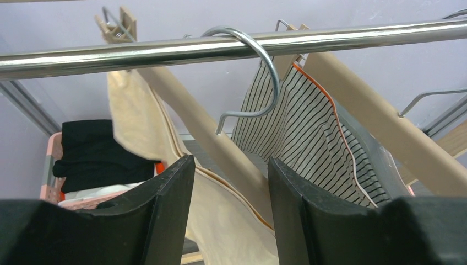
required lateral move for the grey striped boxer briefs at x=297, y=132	right
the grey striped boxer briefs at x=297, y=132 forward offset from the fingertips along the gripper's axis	8 centimetres
